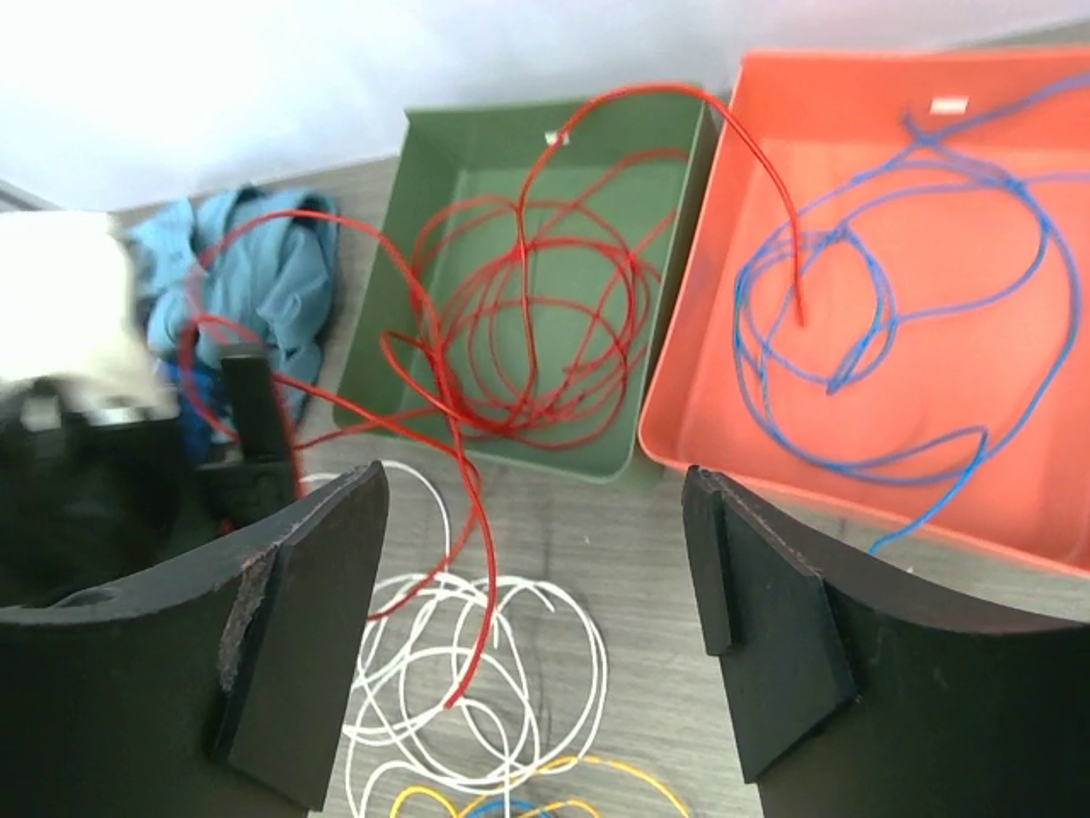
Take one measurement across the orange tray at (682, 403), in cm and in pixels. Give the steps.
Actual size ≈ 20.4 cm
Opposite edges: (864, 53), (864, 512)
Size in pixels = 512 - 53 = 459 px
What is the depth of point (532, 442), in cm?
38.4
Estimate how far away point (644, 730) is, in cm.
32.5
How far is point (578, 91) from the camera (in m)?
0.403
